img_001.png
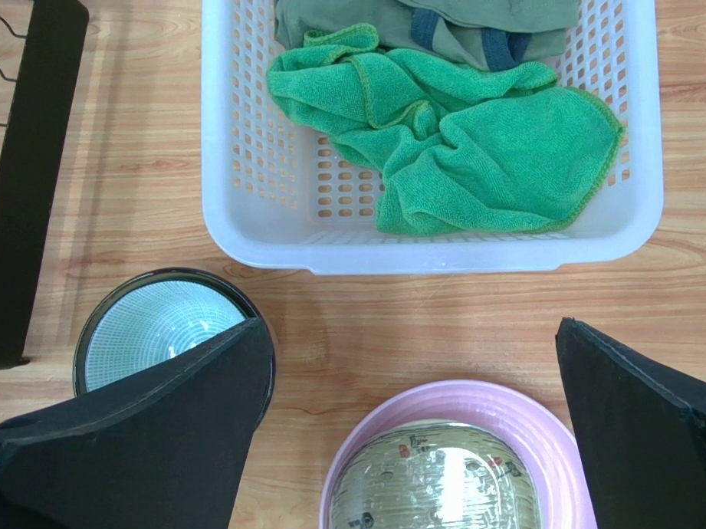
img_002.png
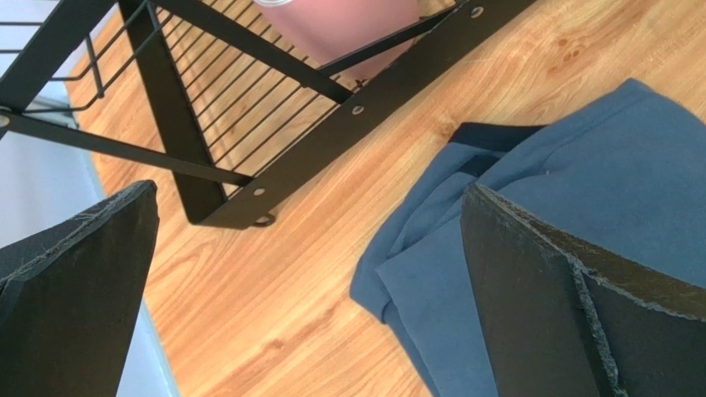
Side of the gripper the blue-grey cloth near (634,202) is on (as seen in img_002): right
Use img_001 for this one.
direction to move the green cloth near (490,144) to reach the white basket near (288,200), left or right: left
